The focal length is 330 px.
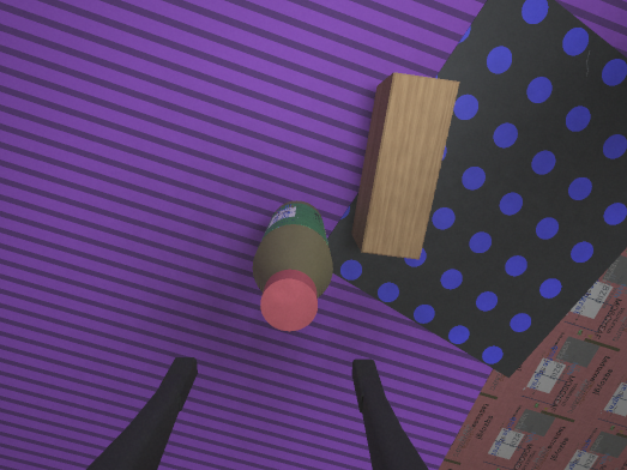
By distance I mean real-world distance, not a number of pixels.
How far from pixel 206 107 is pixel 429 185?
21.2cm

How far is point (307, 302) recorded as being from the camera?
0.172 metres

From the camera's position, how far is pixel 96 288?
1.138 ft

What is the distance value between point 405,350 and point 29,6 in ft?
1.619

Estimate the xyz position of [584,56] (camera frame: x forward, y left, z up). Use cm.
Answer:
(29.7, -24.3, 16.1)

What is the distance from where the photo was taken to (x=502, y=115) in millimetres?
309

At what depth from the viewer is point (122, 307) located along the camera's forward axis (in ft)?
1.160

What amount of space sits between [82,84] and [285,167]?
0.202 m

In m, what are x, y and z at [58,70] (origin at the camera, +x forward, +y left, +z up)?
(0.289, 0.234, 0.151)

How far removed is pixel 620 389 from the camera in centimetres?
148.1

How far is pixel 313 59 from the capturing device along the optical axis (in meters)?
0.292

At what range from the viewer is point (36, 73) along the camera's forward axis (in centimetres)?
28.9

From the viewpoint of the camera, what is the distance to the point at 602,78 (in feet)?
0.991

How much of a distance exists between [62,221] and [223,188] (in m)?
0.169
